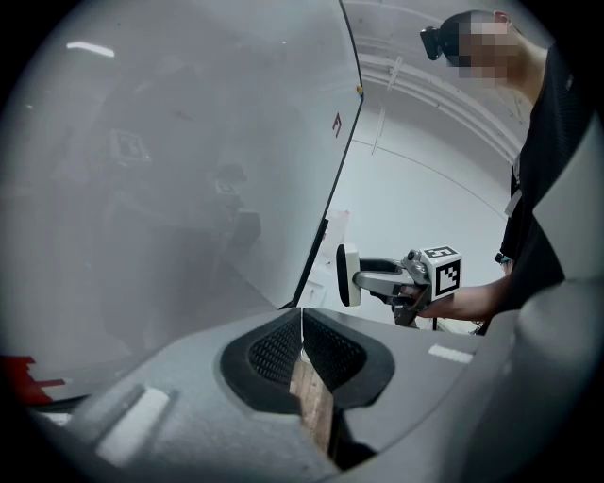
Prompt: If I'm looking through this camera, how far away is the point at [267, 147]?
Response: 0.180 m

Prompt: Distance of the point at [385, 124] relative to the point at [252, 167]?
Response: 1.824 m

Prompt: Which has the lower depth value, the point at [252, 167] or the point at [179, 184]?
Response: The point at [179, 184]

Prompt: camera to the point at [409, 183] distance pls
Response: 1.150 m

